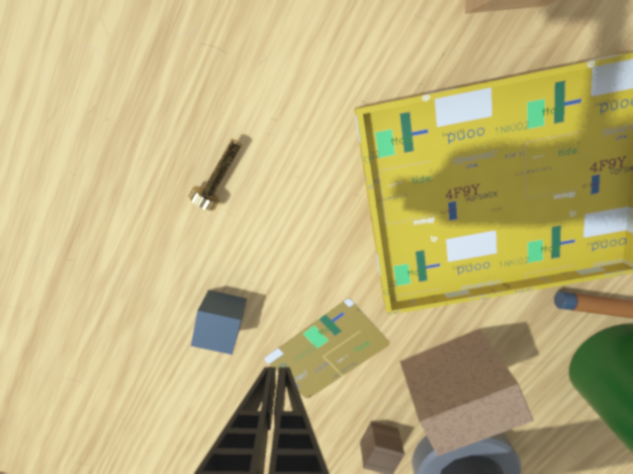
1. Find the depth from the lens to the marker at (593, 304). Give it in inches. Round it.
Approx. 11 in.
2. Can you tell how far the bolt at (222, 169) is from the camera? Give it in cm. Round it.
Approx. 24 cm.
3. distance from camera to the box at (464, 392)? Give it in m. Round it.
Approx. 0.26 m.
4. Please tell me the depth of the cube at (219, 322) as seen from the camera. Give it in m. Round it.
Approx. 0.26 m.
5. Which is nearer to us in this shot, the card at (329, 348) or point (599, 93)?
Point (599, 93).
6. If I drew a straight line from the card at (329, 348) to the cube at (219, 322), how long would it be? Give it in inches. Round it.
Approx. 4 in.
